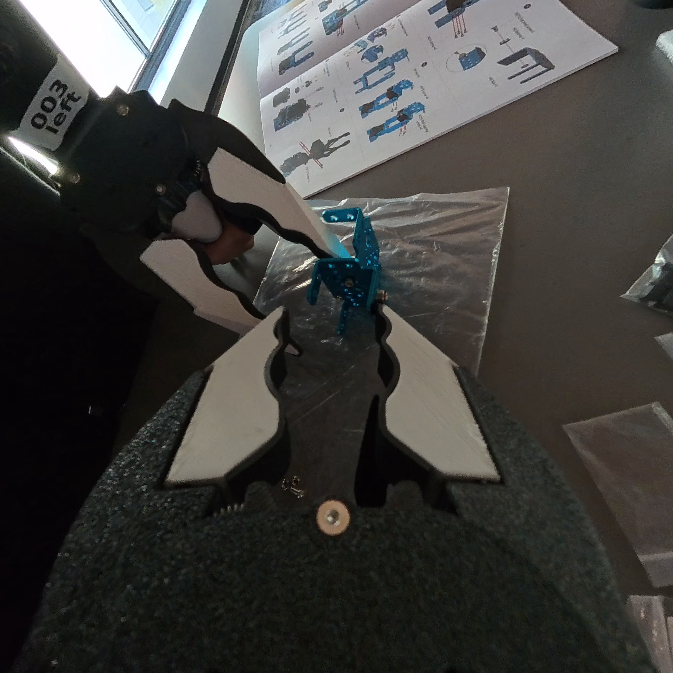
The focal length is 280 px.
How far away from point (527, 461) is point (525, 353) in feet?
0.354

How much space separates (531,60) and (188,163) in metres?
0.276

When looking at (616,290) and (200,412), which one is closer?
(200,412)

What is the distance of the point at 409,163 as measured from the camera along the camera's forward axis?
236 mm

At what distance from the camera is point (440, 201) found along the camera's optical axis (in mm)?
210

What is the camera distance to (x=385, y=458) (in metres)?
0.074

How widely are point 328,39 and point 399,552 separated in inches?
19.61

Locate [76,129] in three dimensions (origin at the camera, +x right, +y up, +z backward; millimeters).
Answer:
(-132, 105, -144)

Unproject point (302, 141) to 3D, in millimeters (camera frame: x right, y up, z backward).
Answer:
(-37, 208, -303)

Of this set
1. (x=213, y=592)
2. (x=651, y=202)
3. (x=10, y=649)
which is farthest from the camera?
(x=10, y=649)

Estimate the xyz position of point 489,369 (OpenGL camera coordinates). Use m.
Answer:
(0.085, -0.019, -0.157)

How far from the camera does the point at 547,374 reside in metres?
0.146

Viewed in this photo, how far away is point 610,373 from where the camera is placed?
0.136 m

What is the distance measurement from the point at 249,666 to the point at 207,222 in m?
0.205

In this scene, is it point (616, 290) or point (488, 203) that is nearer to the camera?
point (616, 290)

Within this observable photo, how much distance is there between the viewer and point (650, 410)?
0.414 feet

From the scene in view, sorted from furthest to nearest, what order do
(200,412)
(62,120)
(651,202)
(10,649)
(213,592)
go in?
(10,649), (651,202), (62,120), (200,412), (213,592)

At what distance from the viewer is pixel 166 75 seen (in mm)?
2029

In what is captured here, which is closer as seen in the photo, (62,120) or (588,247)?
(62,120)

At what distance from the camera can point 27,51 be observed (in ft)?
0.336

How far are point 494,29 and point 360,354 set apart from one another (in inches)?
12.54

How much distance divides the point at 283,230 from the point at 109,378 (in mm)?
208

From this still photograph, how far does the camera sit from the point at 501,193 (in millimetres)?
194
